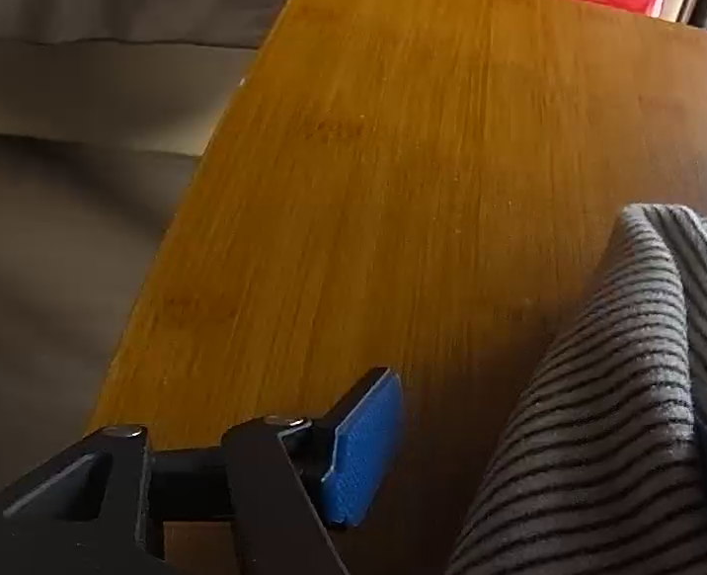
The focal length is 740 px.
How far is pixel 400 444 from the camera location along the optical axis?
17.0 centimetres

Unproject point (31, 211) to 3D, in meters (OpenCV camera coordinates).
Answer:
(-0.446, -0.090, 0.941)

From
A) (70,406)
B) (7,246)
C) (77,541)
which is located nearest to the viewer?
(77,541)

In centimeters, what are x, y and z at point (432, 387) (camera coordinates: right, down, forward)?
(1.9, 2.5, 18.1)

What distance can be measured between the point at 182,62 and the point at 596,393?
30.47 inches

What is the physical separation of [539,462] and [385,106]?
0.17m

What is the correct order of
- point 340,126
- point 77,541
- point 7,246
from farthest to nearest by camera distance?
point 7,246 > point 340,126 > point 77,541

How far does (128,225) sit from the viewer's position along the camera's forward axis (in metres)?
0.94

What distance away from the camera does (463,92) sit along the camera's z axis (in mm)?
268

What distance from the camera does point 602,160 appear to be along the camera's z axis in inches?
9.72

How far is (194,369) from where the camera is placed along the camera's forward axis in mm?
181

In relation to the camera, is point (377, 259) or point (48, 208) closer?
point (377, 259)

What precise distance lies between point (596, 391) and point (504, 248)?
91 mm

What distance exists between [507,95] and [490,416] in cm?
14.2

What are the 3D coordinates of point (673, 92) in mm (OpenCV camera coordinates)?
(134, -82, 283)

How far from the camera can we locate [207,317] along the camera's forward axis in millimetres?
191

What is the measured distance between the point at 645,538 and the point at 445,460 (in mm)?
63

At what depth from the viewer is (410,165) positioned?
0.24 m

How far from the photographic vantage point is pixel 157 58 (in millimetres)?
811

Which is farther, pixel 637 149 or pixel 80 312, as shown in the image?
pixel 80 312

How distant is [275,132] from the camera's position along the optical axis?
24.4 cm

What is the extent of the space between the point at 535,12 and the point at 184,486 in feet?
0.94

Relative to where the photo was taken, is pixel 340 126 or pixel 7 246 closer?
pixel 340 126
